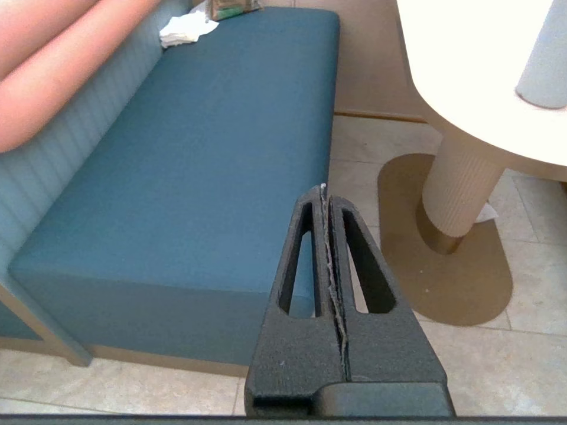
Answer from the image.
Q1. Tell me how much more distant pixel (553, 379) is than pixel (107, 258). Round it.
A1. About 34 cm.

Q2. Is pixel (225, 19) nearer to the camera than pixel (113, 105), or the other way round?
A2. Pixel (113, 105) is nearer the lens.

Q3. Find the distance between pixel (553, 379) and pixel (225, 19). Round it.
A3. I'd say 145 cm.

